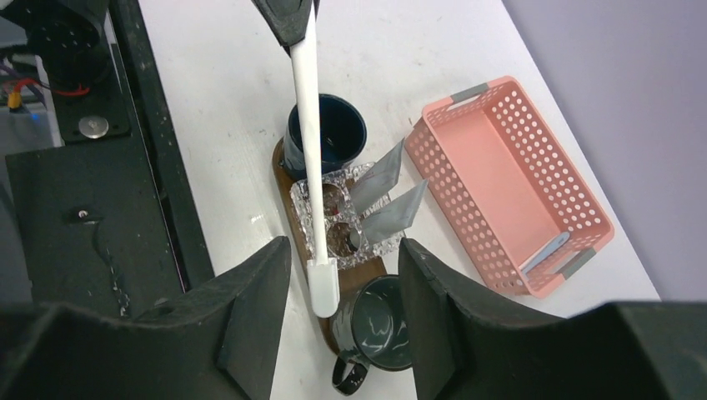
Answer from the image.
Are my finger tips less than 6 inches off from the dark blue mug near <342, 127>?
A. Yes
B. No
B

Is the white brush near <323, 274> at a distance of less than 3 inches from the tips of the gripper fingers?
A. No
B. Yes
B

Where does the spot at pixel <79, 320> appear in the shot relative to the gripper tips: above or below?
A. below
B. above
A

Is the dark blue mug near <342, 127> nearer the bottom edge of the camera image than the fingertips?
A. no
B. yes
A

